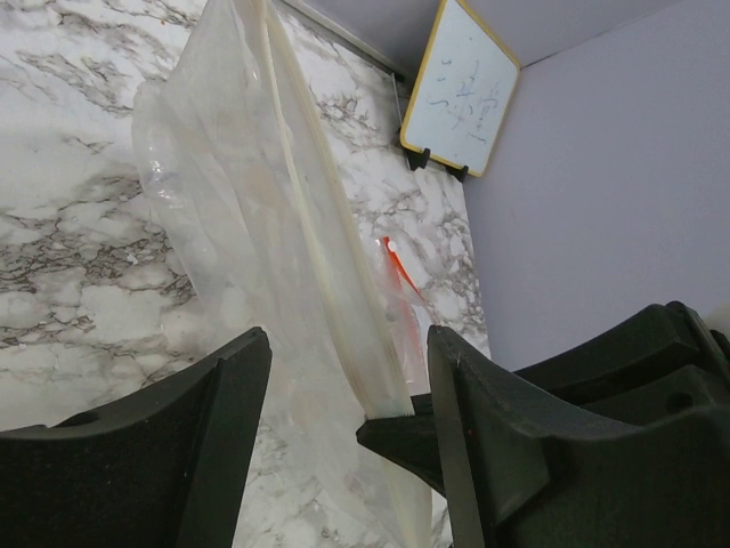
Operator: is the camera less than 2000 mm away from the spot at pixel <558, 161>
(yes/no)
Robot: Yes
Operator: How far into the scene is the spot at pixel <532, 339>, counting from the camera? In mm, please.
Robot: 832
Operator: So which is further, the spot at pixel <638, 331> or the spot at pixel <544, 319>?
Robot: spot at pixel <544, 319>
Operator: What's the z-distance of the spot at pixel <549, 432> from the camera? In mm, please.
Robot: 63
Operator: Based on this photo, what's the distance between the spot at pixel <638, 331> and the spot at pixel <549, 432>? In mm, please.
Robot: 117
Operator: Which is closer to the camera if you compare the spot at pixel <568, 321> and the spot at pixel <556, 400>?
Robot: spot at pixel <556, 400>
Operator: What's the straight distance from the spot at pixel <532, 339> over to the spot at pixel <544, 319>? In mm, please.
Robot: 45
